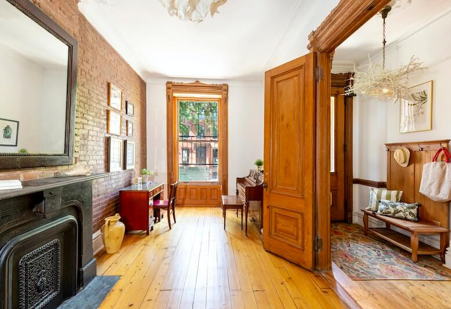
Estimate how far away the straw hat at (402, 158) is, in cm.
332.6
